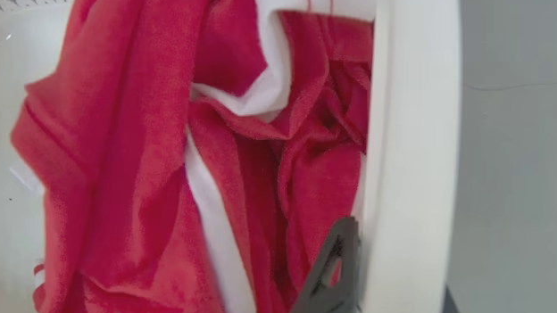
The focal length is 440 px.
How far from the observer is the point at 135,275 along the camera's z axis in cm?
12.5

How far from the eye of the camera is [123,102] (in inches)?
4.92

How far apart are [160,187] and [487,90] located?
0.158 metres

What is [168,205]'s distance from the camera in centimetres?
12.2

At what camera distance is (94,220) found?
128 millimetres

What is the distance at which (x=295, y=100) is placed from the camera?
0.399 feet

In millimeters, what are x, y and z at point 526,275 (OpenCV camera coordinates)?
(116, 57, 189)

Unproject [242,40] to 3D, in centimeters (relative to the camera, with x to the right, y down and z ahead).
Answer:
(-0.9, -3.1, 12.1)

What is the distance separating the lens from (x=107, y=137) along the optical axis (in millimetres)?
126

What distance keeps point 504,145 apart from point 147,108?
15.9 centimetres

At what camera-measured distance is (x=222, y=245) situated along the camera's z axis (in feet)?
0.389

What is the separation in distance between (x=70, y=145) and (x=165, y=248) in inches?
1.39

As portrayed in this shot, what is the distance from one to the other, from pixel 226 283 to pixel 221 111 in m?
0.045

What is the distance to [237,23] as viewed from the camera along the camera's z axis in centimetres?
12.1

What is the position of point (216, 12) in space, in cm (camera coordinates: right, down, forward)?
(-1.6, -3.8, 12.2)

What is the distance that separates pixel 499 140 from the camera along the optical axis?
196mm

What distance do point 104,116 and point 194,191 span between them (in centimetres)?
3.0

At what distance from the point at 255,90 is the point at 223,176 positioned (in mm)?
24
